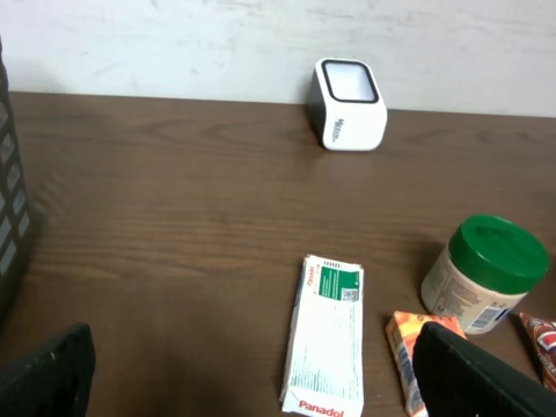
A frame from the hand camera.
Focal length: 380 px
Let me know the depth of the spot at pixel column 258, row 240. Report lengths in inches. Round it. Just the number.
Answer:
15
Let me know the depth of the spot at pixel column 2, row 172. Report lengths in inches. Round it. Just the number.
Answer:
9
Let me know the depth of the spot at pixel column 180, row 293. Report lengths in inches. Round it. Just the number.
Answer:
13
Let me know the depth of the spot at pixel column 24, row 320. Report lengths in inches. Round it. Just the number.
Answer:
11
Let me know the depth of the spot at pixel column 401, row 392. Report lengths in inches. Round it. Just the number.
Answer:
11
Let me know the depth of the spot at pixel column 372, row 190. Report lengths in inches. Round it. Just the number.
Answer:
19
